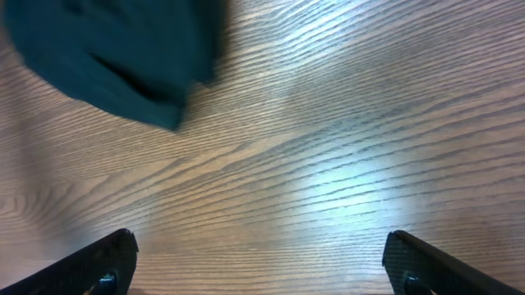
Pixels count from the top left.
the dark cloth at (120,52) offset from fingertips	121 mm to the left, 51 mm up and 168 mm forward
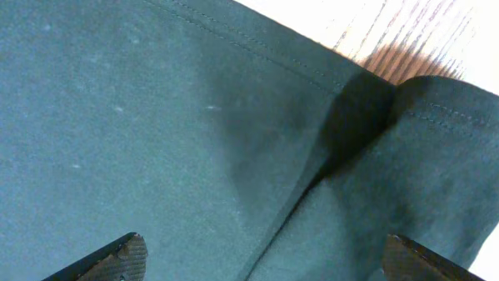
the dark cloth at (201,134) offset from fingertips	38 mm to the left, 12 mm up and 79 mm forward
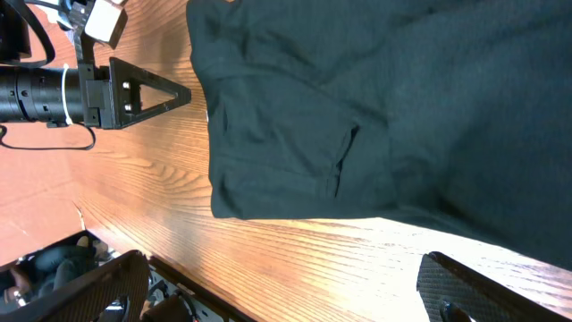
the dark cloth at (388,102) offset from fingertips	84 mm to the right, 16 mm up and 162 mm forward
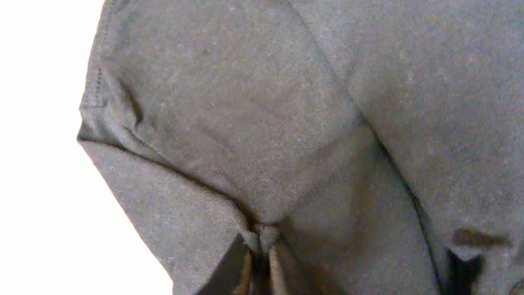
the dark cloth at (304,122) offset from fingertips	21 mm to the right, 29 mm up and 48 mm forward
